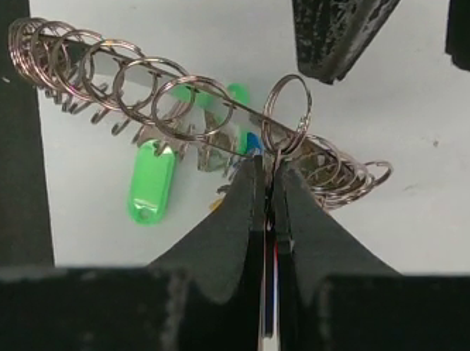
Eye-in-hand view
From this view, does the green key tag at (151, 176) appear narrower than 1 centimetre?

no

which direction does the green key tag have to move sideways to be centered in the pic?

right

